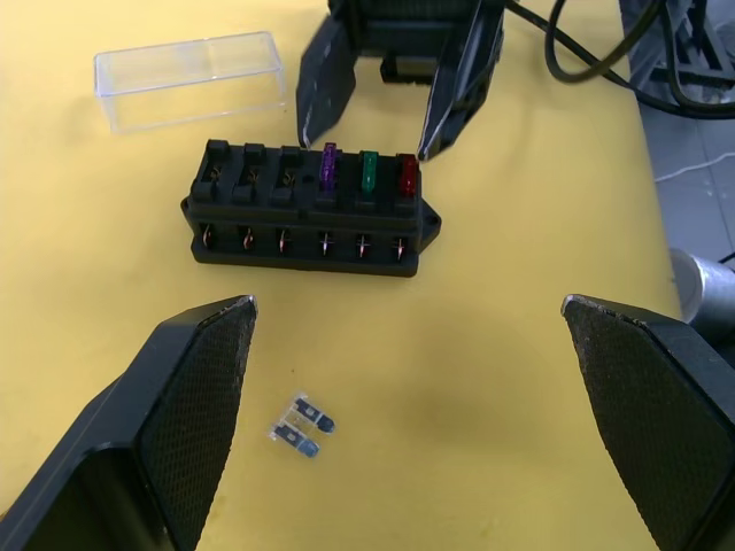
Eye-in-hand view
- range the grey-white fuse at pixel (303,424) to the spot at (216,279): 7.4 cm
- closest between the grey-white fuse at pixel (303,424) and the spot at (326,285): The grey-white fuse at pixel (303,424)
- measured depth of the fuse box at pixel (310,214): 17.7 cm
